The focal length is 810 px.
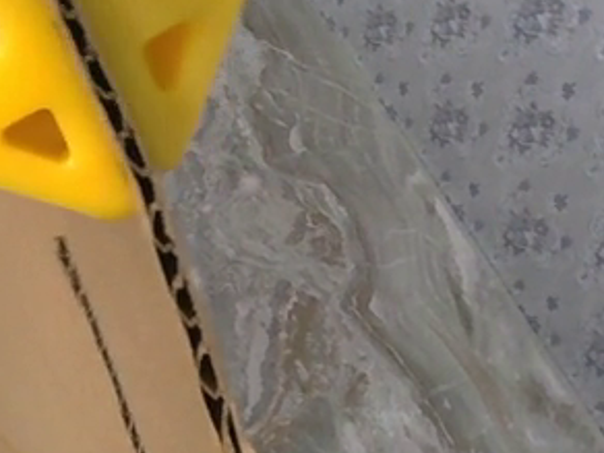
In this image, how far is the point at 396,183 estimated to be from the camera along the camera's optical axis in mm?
707

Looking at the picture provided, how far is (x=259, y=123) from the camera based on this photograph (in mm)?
683

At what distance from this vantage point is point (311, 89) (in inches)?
28.77

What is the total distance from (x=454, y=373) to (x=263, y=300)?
15.6 cm

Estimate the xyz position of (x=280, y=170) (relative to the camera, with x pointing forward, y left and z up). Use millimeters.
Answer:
(663, 19, 45)

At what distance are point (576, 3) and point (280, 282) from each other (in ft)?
0.960

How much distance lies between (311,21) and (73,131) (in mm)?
738

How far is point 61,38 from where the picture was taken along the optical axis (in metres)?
0.065

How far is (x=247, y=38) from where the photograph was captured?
2.412ft

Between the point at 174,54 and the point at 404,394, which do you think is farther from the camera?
the point at 404,394

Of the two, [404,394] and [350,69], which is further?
[350,69]

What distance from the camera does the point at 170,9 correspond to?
2.78 inches

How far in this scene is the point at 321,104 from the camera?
28.56 inches

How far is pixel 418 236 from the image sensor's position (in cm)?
68.1

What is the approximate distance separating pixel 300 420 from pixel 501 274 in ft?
0.799

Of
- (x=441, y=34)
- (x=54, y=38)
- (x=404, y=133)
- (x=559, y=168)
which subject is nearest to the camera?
(x=54, y=38)

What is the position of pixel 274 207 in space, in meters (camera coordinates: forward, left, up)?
(0.640, 0.023, 0.015)
